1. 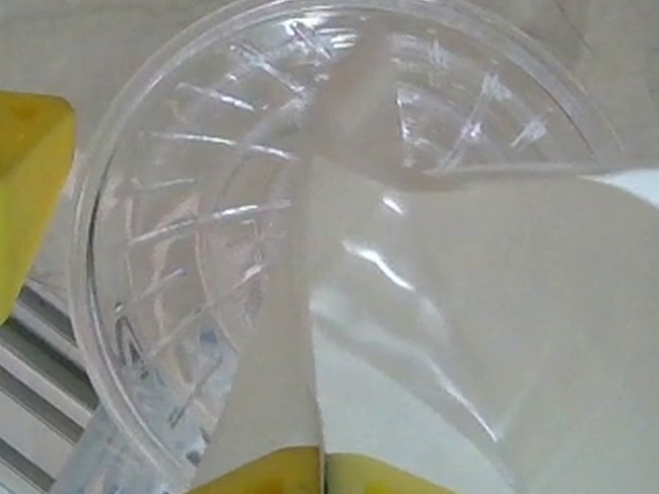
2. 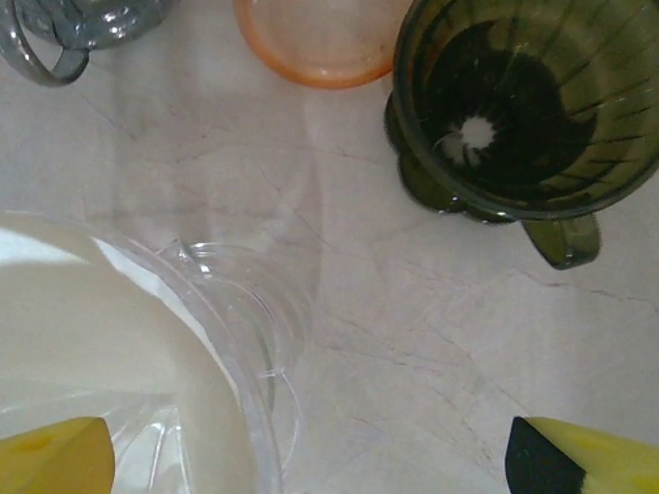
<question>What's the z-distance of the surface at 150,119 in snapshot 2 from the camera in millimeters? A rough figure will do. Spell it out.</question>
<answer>two hundred seventy-four millimetres</answer>
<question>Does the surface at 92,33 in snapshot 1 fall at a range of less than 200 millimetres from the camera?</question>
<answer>no</answer>
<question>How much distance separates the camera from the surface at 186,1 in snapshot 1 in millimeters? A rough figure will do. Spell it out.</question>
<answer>three hundred eleven millimetres</answer>
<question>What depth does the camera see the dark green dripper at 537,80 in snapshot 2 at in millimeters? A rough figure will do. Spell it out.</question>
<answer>two hundred forty millimetres</answer>
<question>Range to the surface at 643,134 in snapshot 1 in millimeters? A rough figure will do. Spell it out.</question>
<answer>two hundred ninety-three millimetres</answer>
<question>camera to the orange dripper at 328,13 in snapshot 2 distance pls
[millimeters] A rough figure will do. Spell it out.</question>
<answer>two hundred seventy-five millimetres</answer>
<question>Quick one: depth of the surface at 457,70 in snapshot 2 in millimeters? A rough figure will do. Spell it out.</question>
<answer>two hundred thirty-eight millimetres</answer>
